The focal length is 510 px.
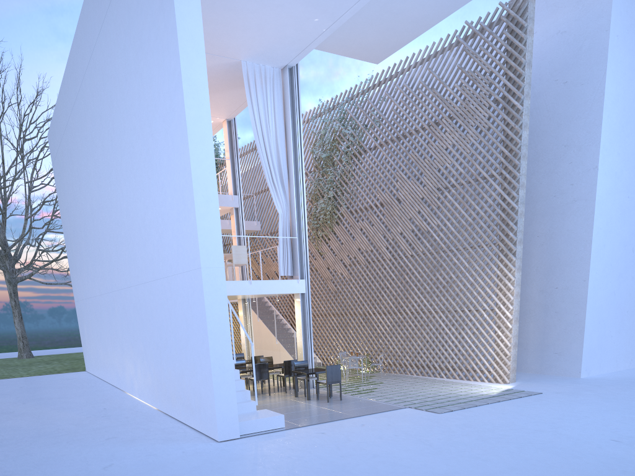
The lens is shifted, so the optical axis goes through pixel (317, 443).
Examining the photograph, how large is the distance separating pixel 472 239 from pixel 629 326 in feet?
8.39

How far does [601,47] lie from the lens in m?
5.73

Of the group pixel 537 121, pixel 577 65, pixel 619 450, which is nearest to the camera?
pixel 619 450

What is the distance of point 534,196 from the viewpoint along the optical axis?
22.1 feet

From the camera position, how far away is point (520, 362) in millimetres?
7354

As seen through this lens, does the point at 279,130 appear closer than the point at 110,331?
Yes

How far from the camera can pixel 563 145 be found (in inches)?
247

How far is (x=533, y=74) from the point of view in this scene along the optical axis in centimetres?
645

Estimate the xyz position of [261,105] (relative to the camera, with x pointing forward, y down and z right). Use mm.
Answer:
(5849, -3870, -643)

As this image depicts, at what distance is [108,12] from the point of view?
15.7 ft

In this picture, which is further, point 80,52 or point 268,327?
point 268,327

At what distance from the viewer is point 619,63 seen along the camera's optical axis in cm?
582

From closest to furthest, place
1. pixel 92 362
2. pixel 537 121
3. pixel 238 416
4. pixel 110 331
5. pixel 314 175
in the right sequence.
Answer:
1. pixel 238 416
2. pixel 537 121
3. pixel 110 331
4. pixel 314 175
5. pixel 92 362

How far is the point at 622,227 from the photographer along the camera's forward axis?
6467 mm

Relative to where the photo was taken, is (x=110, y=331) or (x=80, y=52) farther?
(x=110, y=331)

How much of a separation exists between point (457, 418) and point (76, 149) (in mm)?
6697

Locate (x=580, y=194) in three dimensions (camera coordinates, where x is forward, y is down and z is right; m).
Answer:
(6.22, -3.03, 3.20)

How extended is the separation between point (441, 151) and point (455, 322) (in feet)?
7.03

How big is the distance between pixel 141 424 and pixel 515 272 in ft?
15.3

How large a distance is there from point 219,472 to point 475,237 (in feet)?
15.7

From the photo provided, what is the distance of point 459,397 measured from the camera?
18.6 feet

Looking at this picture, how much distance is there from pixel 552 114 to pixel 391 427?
16.1ft

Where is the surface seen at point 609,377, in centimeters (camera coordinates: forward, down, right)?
(658, -85, 377)
